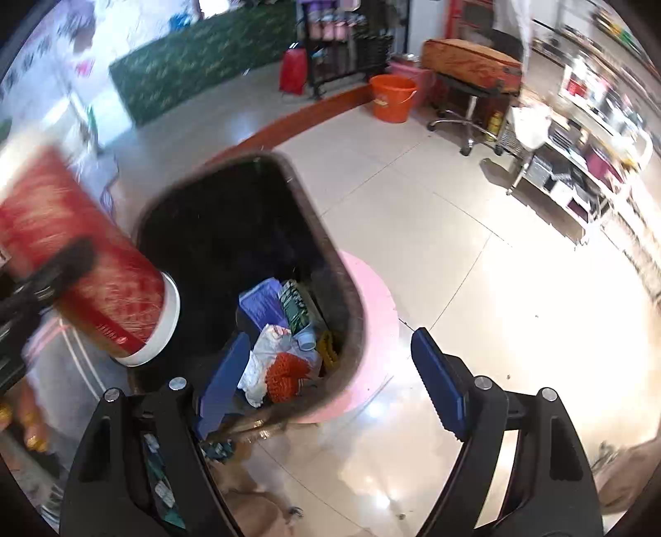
1. quick check: the point at <471, 109> or the point at <260, 303> closer to cam?
point at <260, 303>
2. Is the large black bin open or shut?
Open
3. From the camera, how far is the point at <295, 307>? (Unit: cm) Just the number.
43.9
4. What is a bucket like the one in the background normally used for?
It is normally used for holding and carrying water or other materials.
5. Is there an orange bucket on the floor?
Yes, an orange bucket is standing on the floor.
6. How far does the bin at <330, 264> lie from the point of view of this shot? (Unit: cm) Just the number.
19.3
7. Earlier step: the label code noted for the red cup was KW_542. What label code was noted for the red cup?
The label code noted for the red cup was KW_542.
